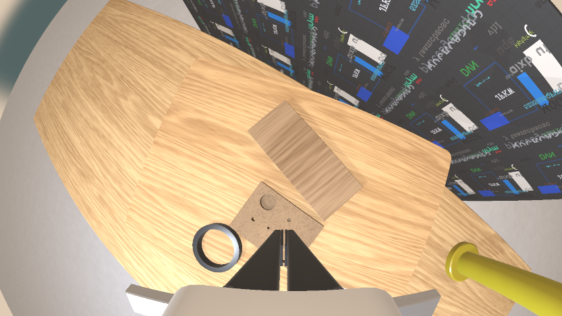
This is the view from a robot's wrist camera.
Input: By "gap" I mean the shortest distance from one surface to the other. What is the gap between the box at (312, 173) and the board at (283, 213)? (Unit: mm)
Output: 8
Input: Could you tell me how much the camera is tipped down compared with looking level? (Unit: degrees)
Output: 80
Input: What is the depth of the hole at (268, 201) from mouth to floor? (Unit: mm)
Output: 14
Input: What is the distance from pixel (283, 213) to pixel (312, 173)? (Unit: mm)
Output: 90
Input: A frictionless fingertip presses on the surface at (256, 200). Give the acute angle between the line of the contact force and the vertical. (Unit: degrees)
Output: 0
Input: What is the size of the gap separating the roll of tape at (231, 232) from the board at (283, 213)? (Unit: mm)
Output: 4
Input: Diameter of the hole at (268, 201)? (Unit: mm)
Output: 30
